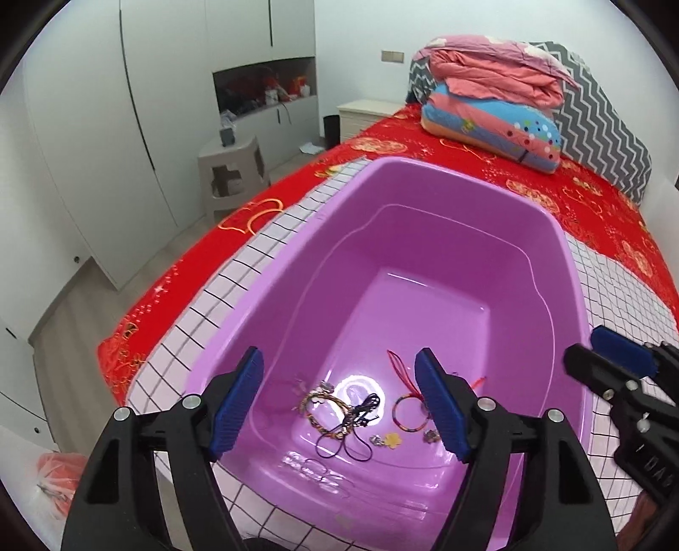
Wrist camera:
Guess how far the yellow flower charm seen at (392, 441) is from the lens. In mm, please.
about 255mm
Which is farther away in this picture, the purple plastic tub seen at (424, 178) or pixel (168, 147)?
pixel (168, 147)
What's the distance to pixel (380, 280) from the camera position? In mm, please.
about 405mm
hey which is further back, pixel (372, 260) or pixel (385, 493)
pixel (372, 260)
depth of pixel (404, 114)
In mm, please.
about 1179mm
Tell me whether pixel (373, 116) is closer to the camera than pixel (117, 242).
nope
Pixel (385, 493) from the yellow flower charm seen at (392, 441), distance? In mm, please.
about 65mm
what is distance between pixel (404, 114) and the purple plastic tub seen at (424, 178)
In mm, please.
about 1208mm
